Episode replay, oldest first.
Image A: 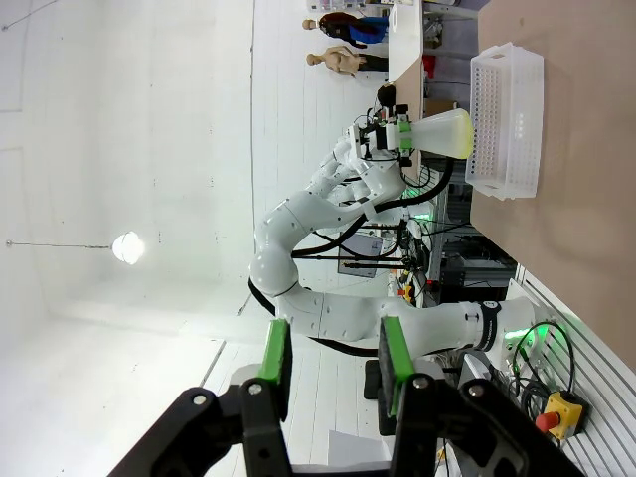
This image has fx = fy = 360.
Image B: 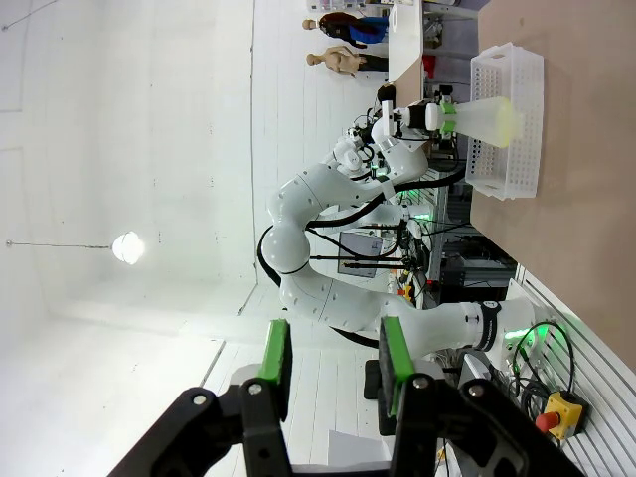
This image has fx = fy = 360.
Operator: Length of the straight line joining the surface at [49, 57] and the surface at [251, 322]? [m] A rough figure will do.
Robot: approximately 4.0 meters
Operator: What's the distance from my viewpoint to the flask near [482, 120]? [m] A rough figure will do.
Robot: approximately 0.6 meters
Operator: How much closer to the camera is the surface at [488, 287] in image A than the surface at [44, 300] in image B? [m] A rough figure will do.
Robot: 1.2 meters
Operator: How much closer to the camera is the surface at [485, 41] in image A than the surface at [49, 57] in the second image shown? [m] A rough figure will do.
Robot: 2.1 meters
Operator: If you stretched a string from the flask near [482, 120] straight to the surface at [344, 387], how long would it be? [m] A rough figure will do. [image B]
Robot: approximately 2.8 meters
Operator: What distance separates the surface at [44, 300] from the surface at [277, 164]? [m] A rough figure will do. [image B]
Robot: approximately 3.4 meters
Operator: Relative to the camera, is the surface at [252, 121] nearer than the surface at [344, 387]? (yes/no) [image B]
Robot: no
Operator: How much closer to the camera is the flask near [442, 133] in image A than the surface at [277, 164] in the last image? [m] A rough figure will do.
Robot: 3.7 meters
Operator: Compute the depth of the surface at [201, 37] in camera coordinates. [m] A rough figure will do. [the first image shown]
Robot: approximately 3.7 meters
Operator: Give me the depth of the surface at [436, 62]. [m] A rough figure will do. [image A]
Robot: approximately 3.4 meters
